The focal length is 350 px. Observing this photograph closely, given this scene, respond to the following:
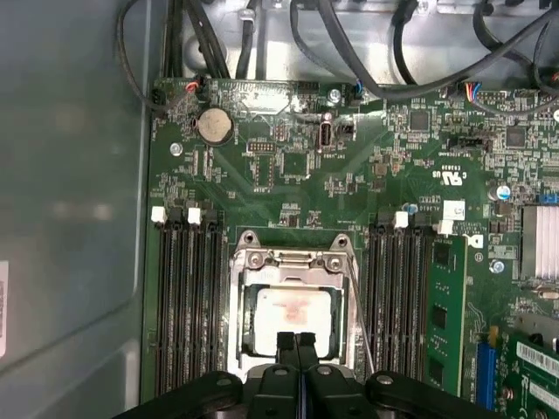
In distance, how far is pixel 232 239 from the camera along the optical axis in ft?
0.685

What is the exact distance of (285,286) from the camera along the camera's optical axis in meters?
0.201

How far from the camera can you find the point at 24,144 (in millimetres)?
111

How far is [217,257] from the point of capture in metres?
0.206

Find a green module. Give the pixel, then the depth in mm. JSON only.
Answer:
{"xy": [444, 314], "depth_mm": 183}

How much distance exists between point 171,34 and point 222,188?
0.360 feet

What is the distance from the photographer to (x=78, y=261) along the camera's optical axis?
0.146 meters

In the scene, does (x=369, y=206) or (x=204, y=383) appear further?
(x=369, y=206)

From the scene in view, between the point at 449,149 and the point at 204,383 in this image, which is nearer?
the point at 204,383

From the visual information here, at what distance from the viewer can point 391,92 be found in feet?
0.644

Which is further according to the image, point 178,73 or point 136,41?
point 178,73

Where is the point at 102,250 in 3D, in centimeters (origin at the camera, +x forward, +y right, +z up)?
(16.6, -8.4, -1.8)

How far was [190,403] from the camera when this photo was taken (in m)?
0.093

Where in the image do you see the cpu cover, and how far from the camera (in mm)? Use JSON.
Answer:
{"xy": [291, 259], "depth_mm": 202}

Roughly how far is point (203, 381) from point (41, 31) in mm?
127

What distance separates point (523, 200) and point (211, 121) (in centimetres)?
19.2

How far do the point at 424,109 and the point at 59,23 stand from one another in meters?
0.188

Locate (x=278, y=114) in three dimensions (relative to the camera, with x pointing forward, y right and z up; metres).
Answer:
(0.210, 0.000, 0.060)

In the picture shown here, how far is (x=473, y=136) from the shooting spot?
0.206 metres
